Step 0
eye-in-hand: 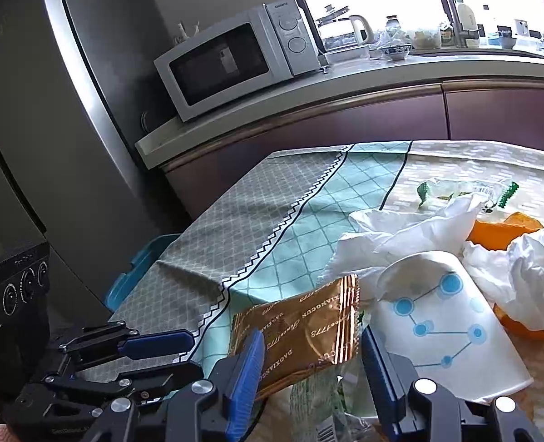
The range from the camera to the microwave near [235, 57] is 0.694 meters.
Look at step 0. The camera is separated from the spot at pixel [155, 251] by 0.540 meters.
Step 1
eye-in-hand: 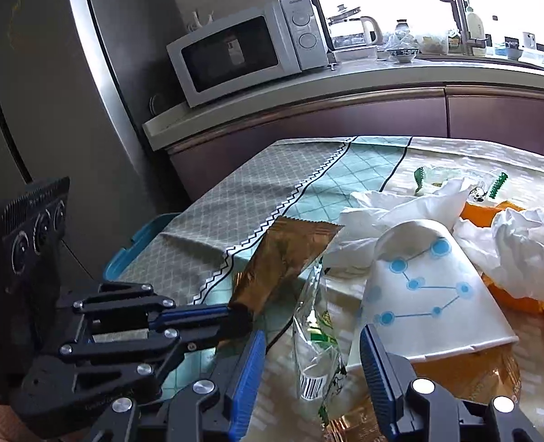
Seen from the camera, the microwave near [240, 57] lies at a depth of 0.722 meters.
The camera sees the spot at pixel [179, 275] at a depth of 0.268 meters.
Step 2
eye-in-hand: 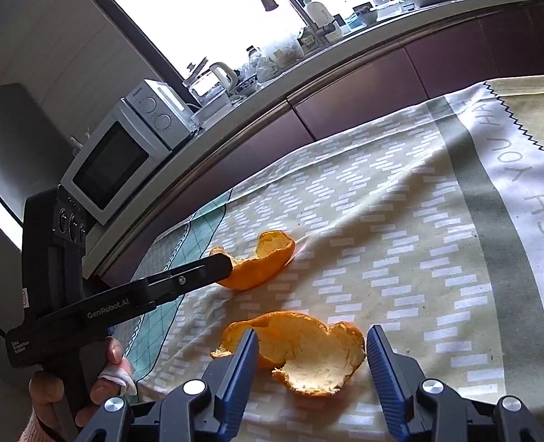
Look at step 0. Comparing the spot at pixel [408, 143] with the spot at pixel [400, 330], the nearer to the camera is the spot at pixel [400, 330].
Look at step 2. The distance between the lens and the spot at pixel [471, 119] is 0.176 meters.
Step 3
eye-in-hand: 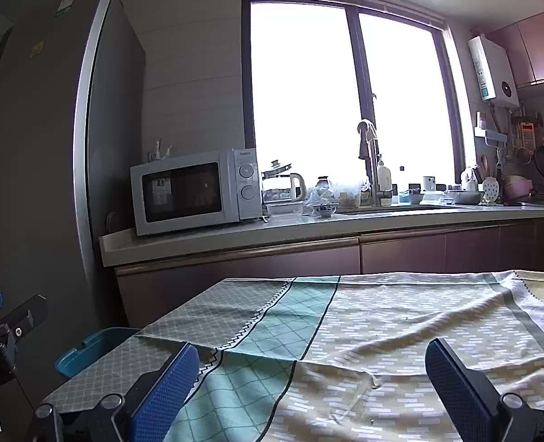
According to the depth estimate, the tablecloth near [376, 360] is 0.232 meters from the camera.
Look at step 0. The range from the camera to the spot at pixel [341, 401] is 0.121 meters.
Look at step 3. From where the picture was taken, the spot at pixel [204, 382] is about 0.228 meters away.
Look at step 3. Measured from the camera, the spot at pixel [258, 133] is 1.429 meters away.
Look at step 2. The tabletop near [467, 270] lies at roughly 0.109 meters from the camera.
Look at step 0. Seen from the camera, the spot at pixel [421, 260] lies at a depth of 0.119 meters.
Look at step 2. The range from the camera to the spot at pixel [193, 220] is 0.427 meters.
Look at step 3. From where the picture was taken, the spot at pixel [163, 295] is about 0.721 meters away.
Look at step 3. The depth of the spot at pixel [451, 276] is 0.411 meters.
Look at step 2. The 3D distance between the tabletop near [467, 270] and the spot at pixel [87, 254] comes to 0.944 meters.
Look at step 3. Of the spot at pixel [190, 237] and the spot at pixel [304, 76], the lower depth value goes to the spot at pixel [190, 237].
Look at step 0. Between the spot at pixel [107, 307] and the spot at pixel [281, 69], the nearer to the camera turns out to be the spot at pixel [107, 307].
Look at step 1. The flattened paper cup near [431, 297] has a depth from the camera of 0.111 meters.
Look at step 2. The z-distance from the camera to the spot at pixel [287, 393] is 0.123 meters.
